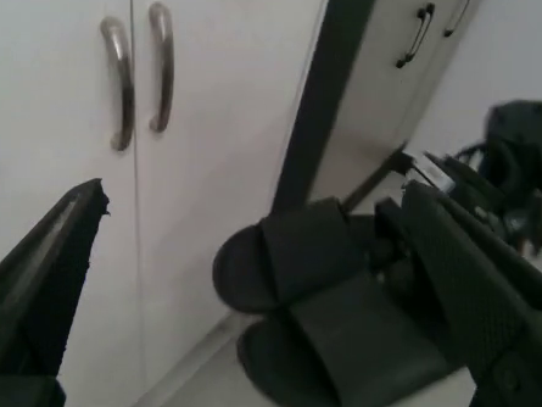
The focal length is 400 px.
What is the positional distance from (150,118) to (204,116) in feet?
0.182

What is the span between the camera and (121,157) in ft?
0.804

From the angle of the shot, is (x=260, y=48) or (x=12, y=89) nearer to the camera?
(x=12, y=89)

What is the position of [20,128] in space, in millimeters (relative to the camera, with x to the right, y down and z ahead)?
(-124, -37, 183)

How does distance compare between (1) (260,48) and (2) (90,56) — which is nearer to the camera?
(2) (90,56)

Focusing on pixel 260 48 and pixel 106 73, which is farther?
pixel 260 48

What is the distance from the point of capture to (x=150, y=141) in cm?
26.4

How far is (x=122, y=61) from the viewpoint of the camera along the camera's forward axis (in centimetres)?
21.5

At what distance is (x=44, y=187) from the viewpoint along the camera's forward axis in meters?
0.205

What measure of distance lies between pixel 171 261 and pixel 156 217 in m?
0.056

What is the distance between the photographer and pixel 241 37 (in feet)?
1.017

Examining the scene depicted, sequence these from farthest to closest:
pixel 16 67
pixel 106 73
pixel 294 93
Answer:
pixel 294 93 → pixel 106 73 → pixel 16 67

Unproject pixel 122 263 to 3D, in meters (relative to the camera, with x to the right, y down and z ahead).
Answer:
(-0.111, 0.045, 0.284)

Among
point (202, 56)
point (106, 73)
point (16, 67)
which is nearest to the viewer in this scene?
point (16, 67)

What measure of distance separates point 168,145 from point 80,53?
94 mm

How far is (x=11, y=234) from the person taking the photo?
19.8cm

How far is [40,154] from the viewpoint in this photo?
0.197 metres

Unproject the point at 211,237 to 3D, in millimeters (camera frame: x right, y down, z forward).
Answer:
(-58, 32, 378)

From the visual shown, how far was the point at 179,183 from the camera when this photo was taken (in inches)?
12.08

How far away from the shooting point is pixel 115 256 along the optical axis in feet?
0.902

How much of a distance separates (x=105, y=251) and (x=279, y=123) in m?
0.220

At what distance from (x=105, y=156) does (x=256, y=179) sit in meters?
0.196
